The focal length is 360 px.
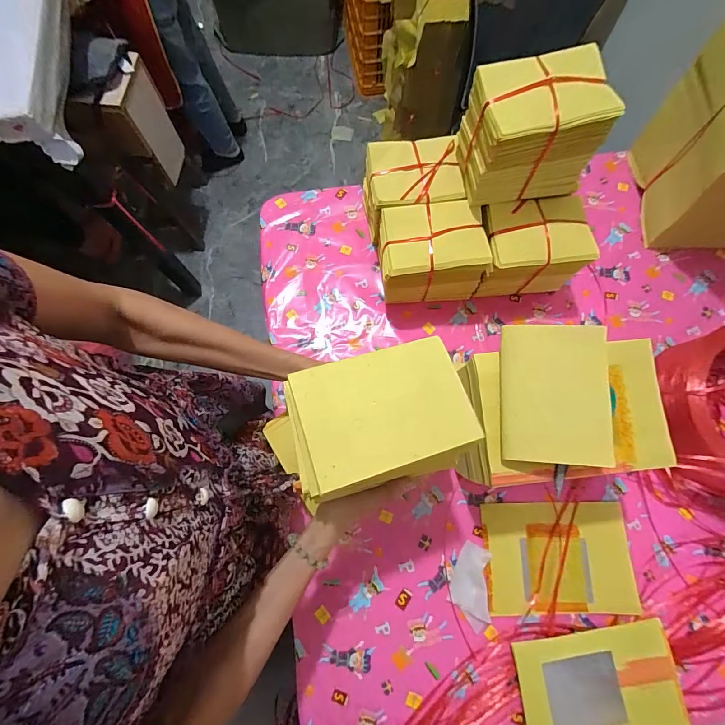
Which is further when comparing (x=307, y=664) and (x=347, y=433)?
(x=307, y=664)

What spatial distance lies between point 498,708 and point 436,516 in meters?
0.266

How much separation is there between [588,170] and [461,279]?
42.0 centimetres

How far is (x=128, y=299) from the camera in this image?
374 millimetres

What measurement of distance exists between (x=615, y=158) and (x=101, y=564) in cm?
102.7

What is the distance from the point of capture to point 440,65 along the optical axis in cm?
119.3

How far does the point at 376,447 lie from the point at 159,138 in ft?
4.530

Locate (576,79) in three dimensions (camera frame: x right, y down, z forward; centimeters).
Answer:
(27.1, -35.9, 46.0)

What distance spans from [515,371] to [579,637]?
42.5 centimetres

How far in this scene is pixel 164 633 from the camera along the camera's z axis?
216 millimetres

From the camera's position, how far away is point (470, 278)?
0.604 m

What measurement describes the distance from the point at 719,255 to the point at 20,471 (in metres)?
1.030

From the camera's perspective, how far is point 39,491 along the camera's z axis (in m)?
0.181

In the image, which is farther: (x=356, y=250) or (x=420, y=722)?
(x=356, y=250)

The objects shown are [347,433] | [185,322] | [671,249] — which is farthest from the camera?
[671,249]

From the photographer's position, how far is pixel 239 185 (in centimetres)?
165.7

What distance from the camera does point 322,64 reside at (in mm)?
1765

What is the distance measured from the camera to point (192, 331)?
404 mm

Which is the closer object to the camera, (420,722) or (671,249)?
(420,722)

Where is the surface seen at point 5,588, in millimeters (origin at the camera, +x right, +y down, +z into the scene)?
(-152, 96, 154)

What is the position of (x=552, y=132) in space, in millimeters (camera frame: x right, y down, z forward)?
(240, -291, 459)

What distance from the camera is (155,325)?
386 mm

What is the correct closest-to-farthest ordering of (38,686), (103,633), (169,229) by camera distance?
(38,686) → (103,633) → (169,229)
